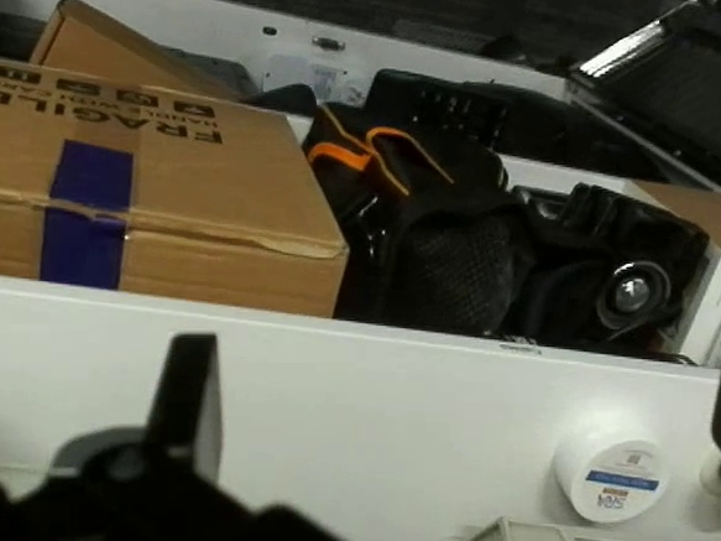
* **distance camera to the point at column 684, row 302:** 858 mm
* **range to the point at column 402, row 473:** 552 mm
* **nearer of the point at column 402, row 259 and the point at column 262, row 404:** The point at column 262, row 404
